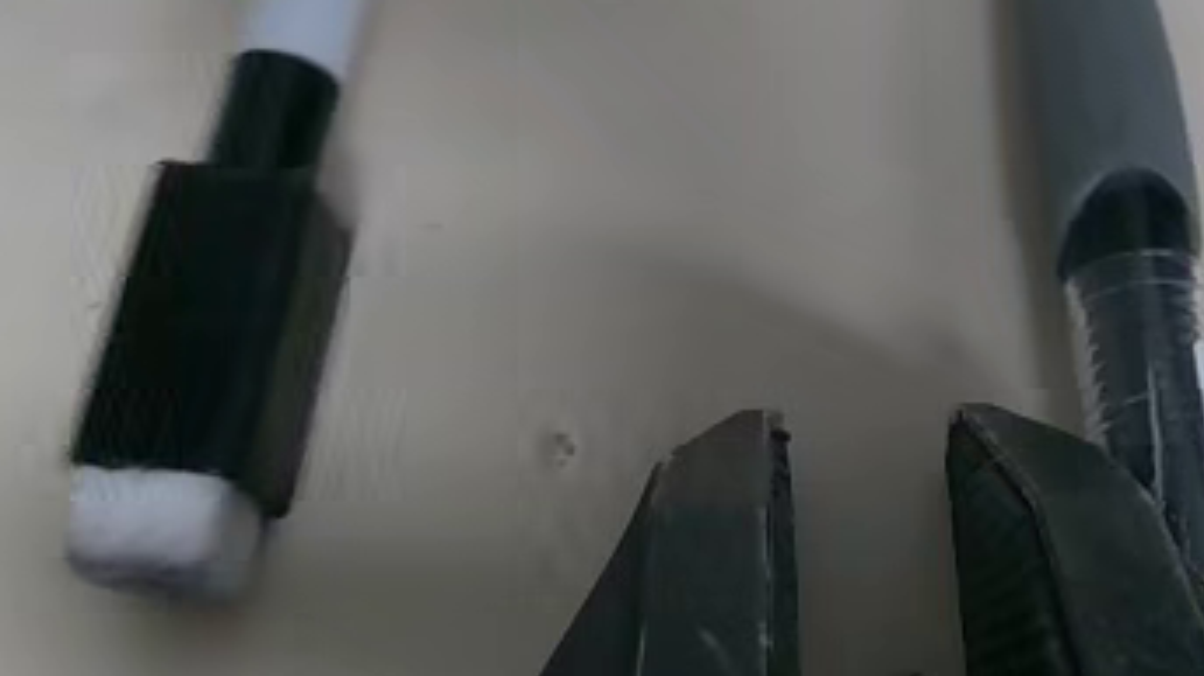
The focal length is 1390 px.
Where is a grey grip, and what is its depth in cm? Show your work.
Position in the image: (1086, 19)
Endpoints: (1021, 51), (1163, 26)
Size in the image = √((1163 - 1021)² + (51 - 26)²) = 144 px
Physical size ≈ 1.1 cm
Distance from the camera = focal length · physical size / size in the image = 1390 · 1.1 / 144 = 10.6 cm
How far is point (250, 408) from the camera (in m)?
0.096
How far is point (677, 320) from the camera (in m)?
0.108
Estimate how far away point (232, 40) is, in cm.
11.7
